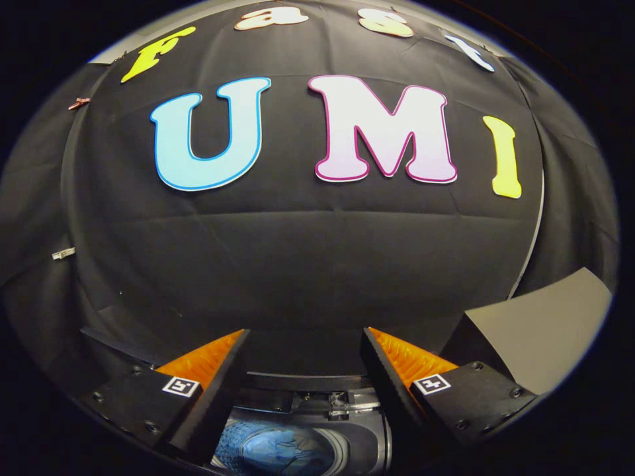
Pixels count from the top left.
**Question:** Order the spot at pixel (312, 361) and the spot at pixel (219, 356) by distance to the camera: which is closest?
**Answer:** The spot at pixel (219, 356).

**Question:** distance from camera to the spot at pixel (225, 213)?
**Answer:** 45.6 centimetres.

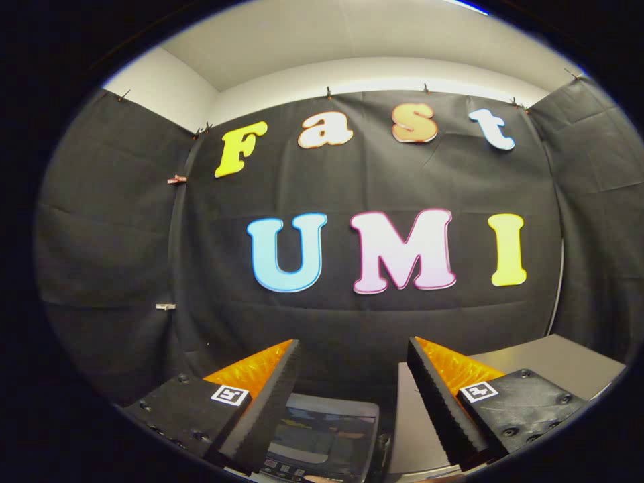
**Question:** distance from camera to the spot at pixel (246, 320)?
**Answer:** 80.7 centimetres.

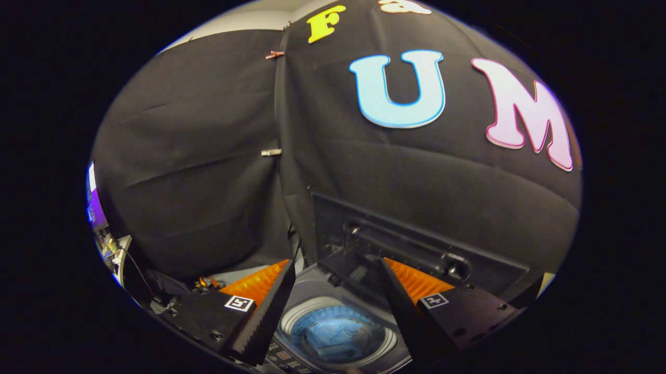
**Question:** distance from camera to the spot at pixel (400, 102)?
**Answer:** 42.0 centimetres.

